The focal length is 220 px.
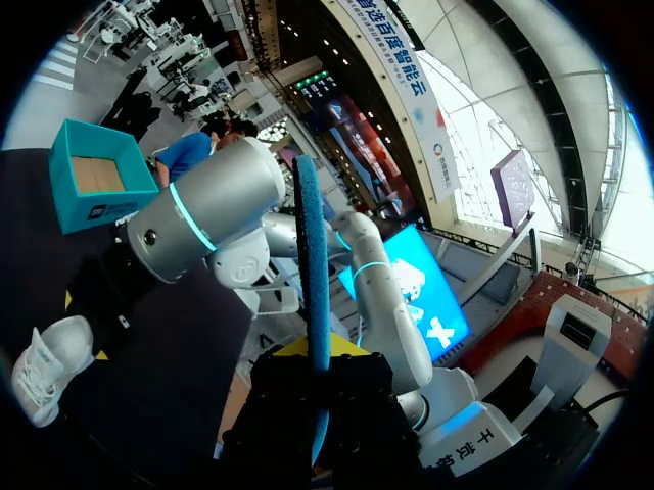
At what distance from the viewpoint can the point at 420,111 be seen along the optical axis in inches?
227.03

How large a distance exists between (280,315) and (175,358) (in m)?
2.93

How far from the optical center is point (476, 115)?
14.414 ft

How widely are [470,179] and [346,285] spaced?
7.07 metres

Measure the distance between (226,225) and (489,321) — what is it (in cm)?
273.7

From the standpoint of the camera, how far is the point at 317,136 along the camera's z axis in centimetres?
697.2

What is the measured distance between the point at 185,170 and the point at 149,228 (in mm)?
1246

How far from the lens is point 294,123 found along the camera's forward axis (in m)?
6.81

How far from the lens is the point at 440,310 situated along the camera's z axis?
1.40 metres

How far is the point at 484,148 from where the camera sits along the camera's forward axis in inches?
187.14

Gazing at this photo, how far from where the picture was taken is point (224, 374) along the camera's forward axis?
561 mm

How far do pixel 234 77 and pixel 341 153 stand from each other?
16.235 ft

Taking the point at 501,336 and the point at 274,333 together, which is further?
the point at 274,333

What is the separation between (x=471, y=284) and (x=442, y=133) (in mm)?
6902

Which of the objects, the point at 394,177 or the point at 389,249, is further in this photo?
the point at 394,177

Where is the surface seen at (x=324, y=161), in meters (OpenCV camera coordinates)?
(-0.015, -3.111, 7.164)

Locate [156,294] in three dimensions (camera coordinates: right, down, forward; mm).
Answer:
(-510, 135, 500)

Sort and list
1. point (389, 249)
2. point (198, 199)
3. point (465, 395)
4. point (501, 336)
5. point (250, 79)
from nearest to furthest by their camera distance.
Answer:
point (198, 199) < point (465, 395) < point (389, 249) < point (501, 336) < point (250, 79)

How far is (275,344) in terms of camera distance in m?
2.46

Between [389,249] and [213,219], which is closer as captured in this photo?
[213,219]

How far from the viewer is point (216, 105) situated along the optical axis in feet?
16.05

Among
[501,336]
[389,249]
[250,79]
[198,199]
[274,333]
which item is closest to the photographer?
[198,199]

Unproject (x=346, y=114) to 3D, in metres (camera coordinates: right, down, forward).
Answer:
(0.800, -4.917, 6.717)
